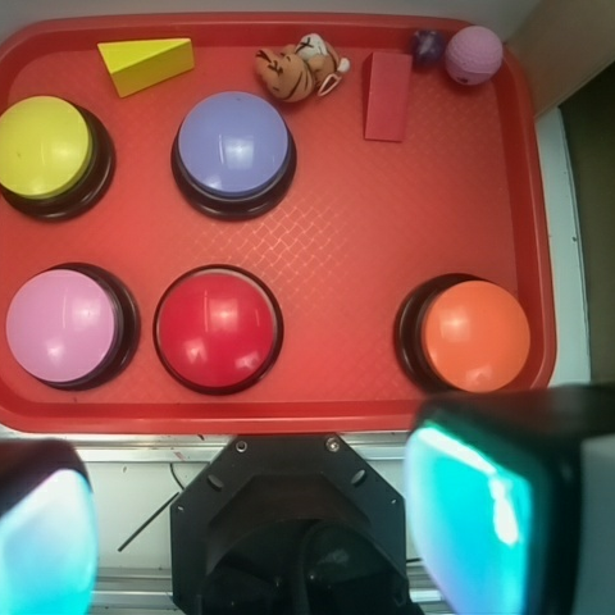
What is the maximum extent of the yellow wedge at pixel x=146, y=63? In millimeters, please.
60 millimeters
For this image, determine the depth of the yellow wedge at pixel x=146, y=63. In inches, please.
11.2 inches
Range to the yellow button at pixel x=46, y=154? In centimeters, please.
27.1 centimeters
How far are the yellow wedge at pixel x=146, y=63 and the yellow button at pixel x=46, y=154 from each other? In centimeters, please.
9.3 centimeters
